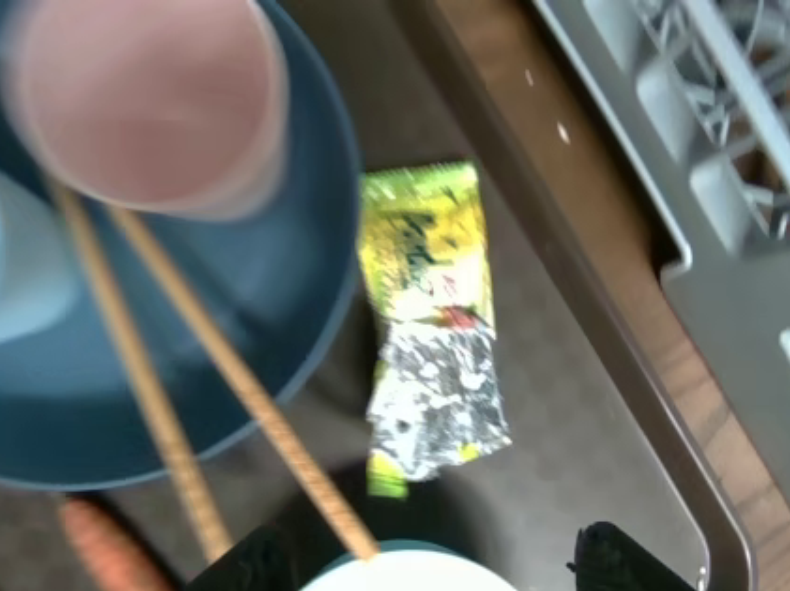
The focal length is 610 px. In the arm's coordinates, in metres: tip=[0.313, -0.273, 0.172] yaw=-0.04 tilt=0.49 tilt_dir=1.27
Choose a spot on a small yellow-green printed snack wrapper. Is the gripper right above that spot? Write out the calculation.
Small yellow-green printed snack wrapper: pixel (436, 415)
Going straight down, the gripper lands at: (381, 440)
Error right in the image: about 0.024 m
Error up in the image: about 0.004 m
Image right, in the arm's axes = (cos(yaw), sin(yaw)) = (cos(-0.04), sin(-0.04)) = (0.999, -0.040)
Image up, in the arm's axes = (-sin(yaw), cos(yaw)) = (0.040, 0.999)
Move = error right * image right + error up * image up = 0.024 * (0.999, -0.040) + 0.004 * (0.040, 0.999) = (0.024, 0.003) m
Goal = tip + move = (0.313, -0.273) + (0.024, 0.003) = (0.337, -0.270) m
Length of the move = sqrt(0.024^2 + 0.003^2) = 0.024 m
Lined up (within 0.02 m)? 0.024 >= 0.02, so no
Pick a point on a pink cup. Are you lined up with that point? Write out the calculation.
Pink cup: pixel (145, 77)
Going straight down, the gripper lands at: (381, 440)
Error right in the image: about -0.072 m
Error up in the image: about 0.110 m
Image right, in the arm's axes = (cos(yaw), sin(yaw)) = (cos(-0.04), sin(-0.04)) = (0.999, -0.040)
Image up, in the arm's axes = (-sin(yaw), cos(yaw)) = (0.040, 0.999)
Move = error right * image right + error up * image up = -0.072 * (0.999, -0.040) + 0.110 * (0.040, 0.999) = (-0.068, 0.113) m
Goal = tip + move = (0.313, -0.273) + (-0.068, 0.113) = (0.245, -0.160) m
Length of the move = sqrt((-0.068)^2 + 0.113^2) = 0.132 m
Lined up (within 0.02 m)? 0.132 >= 0.02, so no
